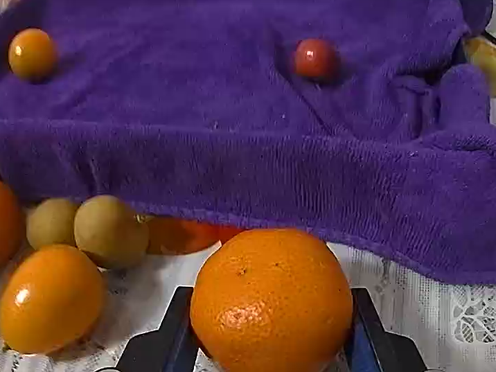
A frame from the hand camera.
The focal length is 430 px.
Q1. What's the minimum gripper opening that fits around the small orange located at (x=272, y=295) (metres)? Leave out the unit.
A1. 0.039

Q2. distance from camera to the purple cloth (metres)? Leave out the unit.
A2. 0.210

Q3. Give me the depth of the small orange located at (x=272, y=295). Use metres. Leave out the unit.
A3. 0.095

